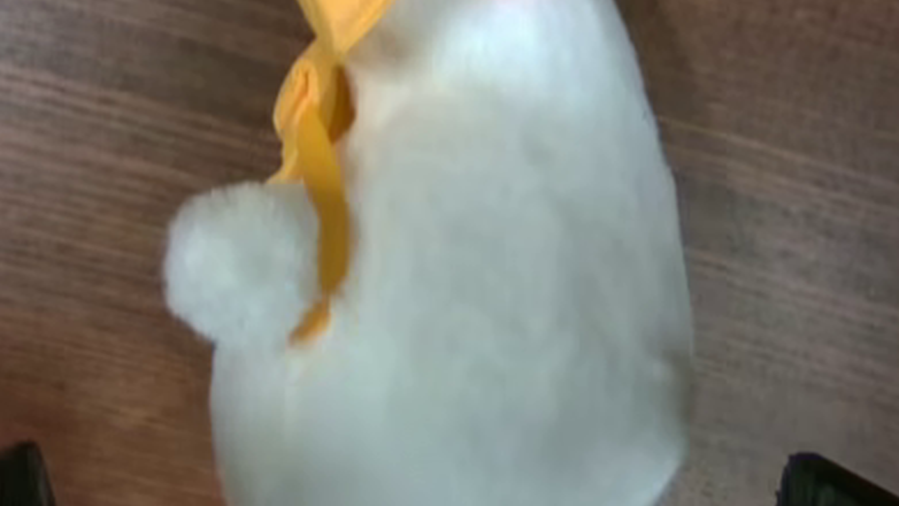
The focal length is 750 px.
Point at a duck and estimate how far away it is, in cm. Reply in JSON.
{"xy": [428, 288], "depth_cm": 9.6}
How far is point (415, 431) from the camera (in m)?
0.094
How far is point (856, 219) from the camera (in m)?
0.163
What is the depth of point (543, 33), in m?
0.106
